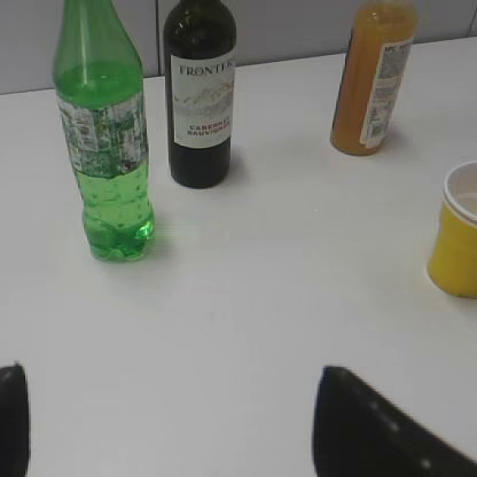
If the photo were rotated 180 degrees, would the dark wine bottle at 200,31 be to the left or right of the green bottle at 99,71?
left

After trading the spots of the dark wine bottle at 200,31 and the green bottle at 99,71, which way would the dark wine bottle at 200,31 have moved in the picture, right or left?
left

